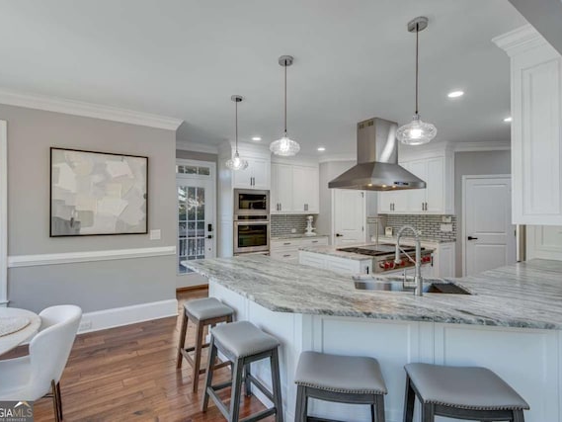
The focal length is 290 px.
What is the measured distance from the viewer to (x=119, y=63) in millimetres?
2370

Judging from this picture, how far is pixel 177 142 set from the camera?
506 centimetres

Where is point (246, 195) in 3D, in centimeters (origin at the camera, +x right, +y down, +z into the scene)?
(-60, -28, 514)

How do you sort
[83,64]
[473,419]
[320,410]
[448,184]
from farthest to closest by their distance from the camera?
[448,184], [83,64], [320,410], [473,419]

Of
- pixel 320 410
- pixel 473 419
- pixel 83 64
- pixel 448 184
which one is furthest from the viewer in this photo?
pixel 448 184

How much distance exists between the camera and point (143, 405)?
2.10 metres

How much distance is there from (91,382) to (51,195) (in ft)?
6.40

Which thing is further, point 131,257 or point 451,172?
point 451,172

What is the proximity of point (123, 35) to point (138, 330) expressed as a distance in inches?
118

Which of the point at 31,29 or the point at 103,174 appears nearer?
the point at 31,29

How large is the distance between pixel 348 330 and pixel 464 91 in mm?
2626

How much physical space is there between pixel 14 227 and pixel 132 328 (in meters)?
1.61

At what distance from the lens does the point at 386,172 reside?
2983 millimetres

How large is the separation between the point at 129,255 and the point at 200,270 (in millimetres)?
1646

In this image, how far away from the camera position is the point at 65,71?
8.25 feet

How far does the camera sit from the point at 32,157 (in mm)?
3072

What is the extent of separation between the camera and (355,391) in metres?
1.28

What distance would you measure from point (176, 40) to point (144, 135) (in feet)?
6.42

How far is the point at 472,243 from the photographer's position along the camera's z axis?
16.5 feet

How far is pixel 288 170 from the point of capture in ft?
19.9

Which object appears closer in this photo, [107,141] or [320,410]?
[320,410]

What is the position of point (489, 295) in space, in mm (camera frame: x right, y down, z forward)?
(1214, 495, 1681)

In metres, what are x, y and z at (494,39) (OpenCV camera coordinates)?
(1.41, -1.13, 1.90)
